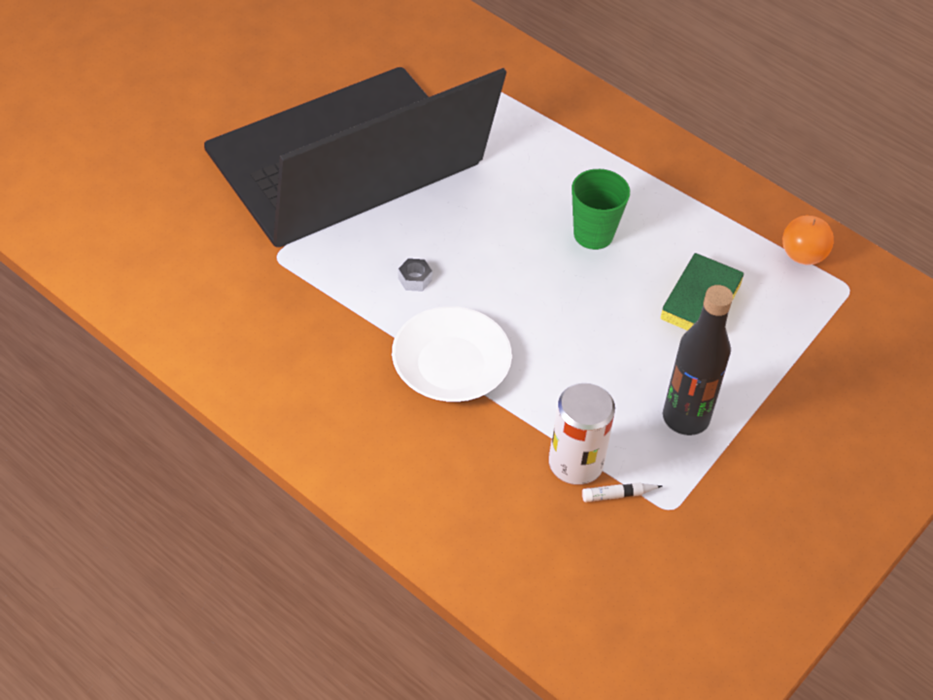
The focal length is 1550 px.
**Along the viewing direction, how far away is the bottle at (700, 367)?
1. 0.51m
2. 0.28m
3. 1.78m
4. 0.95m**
3

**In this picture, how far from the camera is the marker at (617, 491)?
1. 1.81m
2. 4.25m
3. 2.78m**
1

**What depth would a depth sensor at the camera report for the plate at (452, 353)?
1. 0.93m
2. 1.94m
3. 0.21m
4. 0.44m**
2

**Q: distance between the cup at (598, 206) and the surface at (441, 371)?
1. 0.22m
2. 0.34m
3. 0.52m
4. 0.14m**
2

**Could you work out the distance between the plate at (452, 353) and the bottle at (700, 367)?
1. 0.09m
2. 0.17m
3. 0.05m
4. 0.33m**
4

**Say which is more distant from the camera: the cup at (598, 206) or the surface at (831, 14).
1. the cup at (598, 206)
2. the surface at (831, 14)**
2

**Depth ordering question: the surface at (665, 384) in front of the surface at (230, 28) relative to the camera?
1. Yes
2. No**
1

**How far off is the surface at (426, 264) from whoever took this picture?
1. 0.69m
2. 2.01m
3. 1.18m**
2

